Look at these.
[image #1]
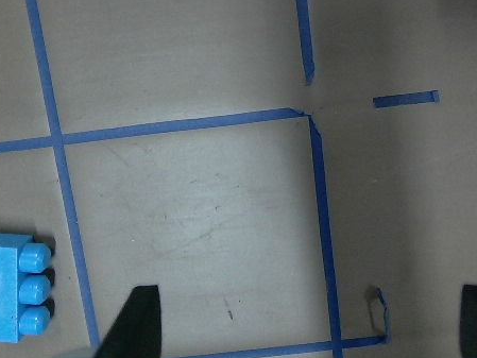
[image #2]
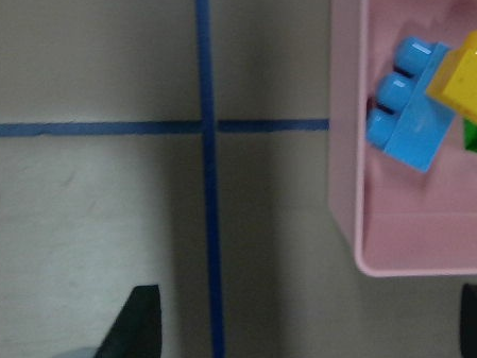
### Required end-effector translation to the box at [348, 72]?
3 cm to the right / 7 cm up / 18 cm forward

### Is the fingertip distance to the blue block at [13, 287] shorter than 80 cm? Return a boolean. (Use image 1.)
True

